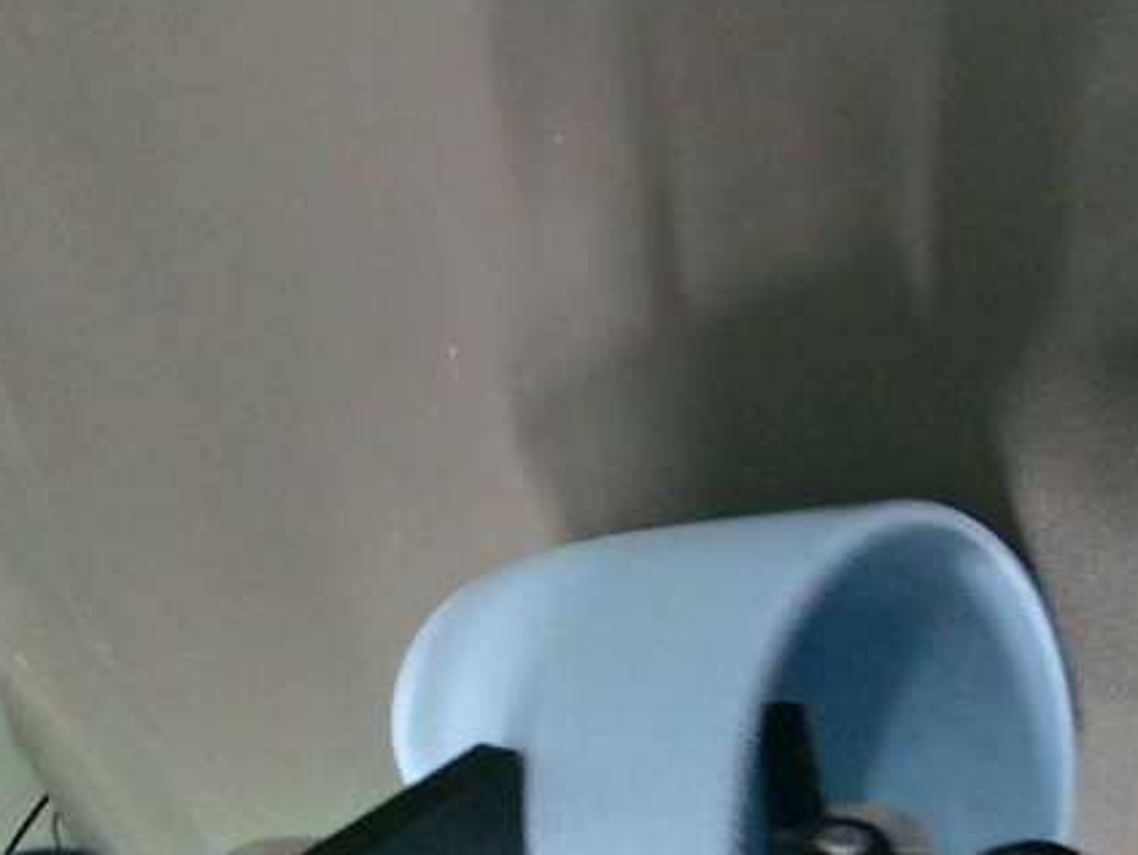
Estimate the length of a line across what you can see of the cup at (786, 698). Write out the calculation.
Physical span ≈ 8.3 cm
Edge pixels: (528, 849), (1020, 563)
Span in pixels = √((1020 - 528)² + (849 - 563)²) = 569 px
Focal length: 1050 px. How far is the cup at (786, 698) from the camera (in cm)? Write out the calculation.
Distance = focal length · physical span / span in pixels = 1050 · 8.3 / 569 = 15.3 cm
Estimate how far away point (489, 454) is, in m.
0.242
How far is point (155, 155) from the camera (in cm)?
27.4
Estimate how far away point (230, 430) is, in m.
0.317
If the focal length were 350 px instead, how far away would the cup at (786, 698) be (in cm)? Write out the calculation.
Distance = focal length · physical span / span in pixels = 350 · 8.3 / 569 = 5.1 cm
